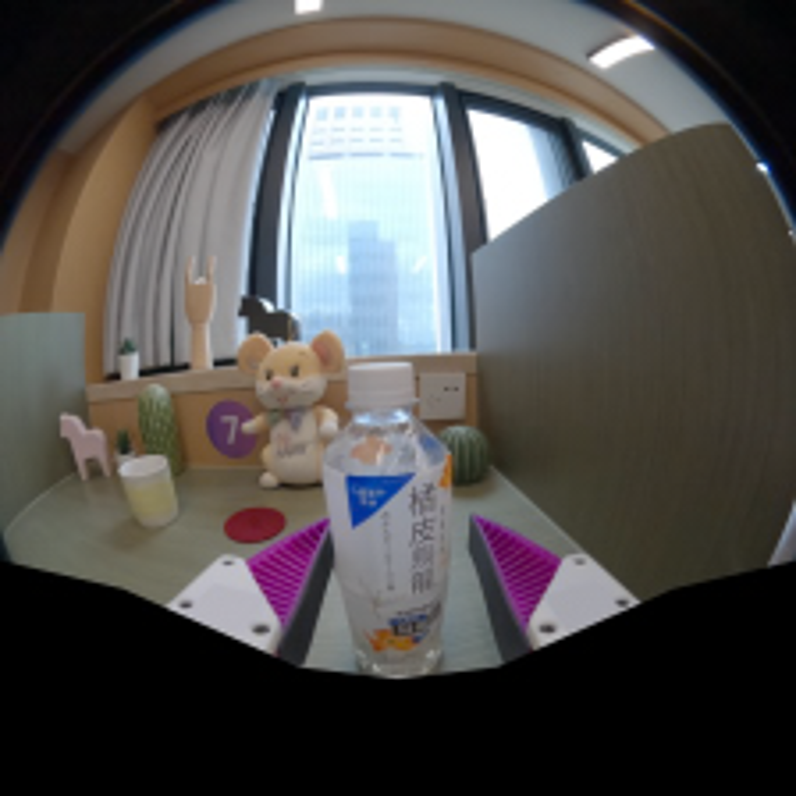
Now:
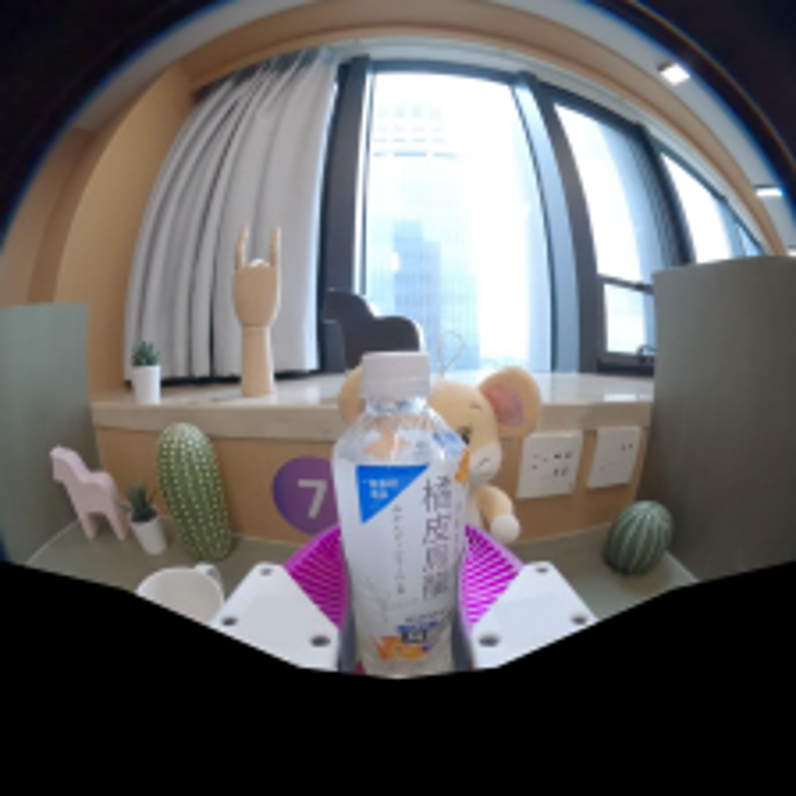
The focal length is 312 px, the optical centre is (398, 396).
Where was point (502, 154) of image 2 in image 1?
[413, 163]
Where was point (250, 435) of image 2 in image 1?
[194, 390]
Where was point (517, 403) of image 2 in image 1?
[329, 352]
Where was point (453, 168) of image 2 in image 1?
[366, 182]
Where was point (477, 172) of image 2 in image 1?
[388, 182]
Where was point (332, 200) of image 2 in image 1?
[262, 220]
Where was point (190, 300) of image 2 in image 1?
[155, 307]
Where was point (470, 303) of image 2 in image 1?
[377, 296]
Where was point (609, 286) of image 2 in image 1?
hidden
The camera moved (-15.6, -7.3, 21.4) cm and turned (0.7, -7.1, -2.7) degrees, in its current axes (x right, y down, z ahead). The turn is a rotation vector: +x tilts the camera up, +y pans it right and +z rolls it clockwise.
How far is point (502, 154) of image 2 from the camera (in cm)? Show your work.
Same point in image 1: (413, 163)
Lens distortion: too large to triangulate
Depth ≈ 88.5 cm
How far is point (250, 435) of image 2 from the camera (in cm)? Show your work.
Same point in image 1: (194, 390)
Lens distortion: too large to triangulate
Depth ≈ 36.3 cm
